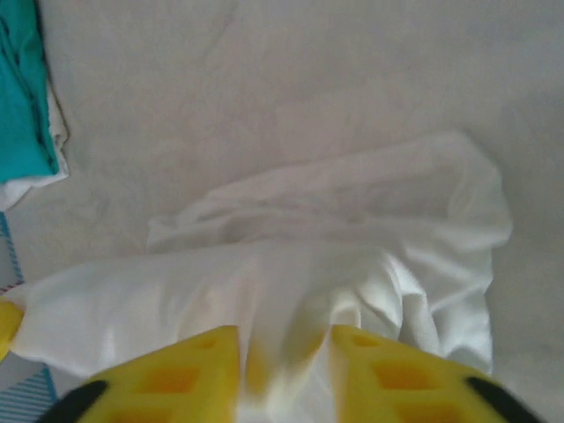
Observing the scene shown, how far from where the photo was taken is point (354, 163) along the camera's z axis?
192 mm

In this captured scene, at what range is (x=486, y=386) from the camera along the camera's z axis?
0.06m

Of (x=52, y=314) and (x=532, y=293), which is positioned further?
(x=52, y=314)

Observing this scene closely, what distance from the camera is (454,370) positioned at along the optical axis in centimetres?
6.5

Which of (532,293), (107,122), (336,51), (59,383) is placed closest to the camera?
(532,293)

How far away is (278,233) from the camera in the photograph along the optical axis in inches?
8.83

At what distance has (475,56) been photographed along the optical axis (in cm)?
15.0

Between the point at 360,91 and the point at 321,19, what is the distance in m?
0.04

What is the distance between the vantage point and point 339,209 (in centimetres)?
20.3

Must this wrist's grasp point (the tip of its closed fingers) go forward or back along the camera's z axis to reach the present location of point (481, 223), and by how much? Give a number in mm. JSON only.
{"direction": "forward", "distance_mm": 66}

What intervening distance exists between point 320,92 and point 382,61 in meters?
0.04

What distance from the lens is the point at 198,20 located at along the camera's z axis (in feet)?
0.77

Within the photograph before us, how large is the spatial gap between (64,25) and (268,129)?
0.858ft

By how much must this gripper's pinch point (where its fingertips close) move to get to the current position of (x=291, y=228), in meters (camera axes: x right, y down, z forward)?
(0.007, -0.025, 0.127)

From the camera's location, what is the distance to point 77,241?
411 millimetres

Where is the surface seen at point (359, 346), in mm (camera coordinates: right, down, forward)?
(18, 30, 76)

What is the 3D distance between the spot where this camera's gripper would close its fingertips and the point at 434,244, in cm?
9.4

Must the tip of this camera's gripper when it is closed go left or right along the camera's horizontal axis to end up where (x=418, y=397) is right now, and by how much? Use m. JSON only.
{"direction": "right", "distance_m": 0.022}

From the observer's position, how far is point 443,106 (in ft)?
0.53

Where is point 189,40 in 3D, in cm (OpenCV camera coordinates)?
(-6.2, -12.1, 24.3)

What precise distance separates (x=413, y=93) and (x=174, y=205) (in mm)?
204

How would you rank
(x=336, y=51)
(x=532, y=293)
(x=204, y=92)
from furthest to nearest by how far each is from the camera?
(x=204, y=92) > (x=336, y=51) > (x=532, y=293)

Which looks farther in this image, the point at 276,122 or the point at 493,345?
the point at 276,122

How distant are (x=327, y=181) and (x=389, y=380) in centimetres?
14.3

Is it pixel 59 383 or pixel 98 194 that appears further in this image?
pixel 59 383

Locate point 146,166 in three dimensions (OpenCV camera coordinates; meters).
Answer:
(-0.115, -0.040, 0.302)
